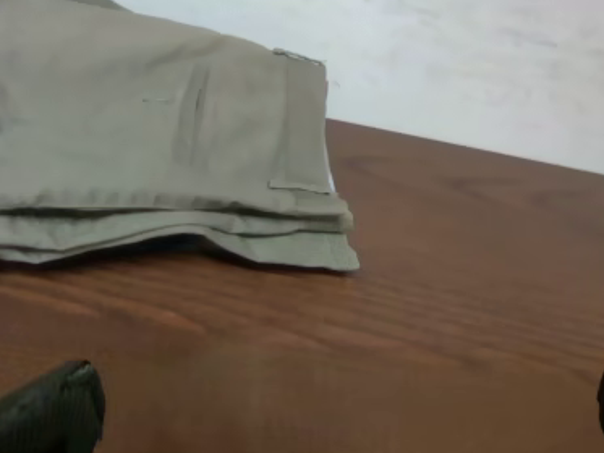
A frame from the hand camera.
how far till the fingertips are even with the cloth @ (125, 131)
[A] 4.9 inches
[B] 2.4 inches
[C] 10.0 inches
[C]
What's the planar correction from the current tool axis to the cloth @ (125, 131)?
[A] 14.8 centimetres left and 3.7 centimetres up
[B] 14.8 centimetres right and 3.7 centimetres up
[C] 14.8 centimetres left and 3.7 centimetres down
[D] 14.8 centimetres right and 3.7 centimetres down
[C]
